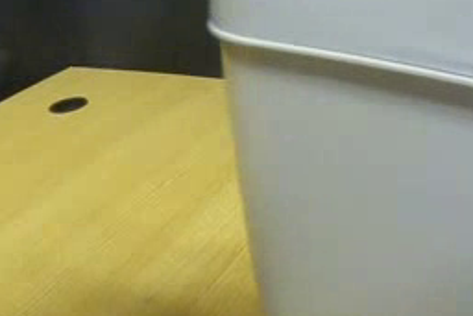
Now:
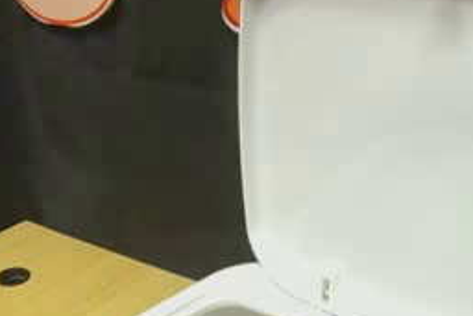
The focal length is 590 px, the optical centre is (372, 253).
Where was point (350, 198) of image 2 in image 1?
out of view
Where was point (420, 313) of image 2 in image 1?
out of view
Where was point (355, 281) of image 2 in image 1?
out of view
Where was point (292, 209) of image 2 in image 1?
out of view
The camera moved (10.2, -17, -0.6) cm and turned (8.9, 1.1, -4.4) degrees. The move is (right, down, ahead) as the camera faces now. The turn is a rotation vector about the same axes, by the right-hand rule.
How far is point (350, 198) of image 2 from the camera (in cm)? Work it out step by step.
In image 1: out of view, so can't triangulate
Estimated depth ~ 25.8 cm
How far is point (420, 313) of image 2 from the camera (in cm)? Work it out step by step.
In image 1: out of view, so can't triangulate
Estimated depth ~ 26.6 cm
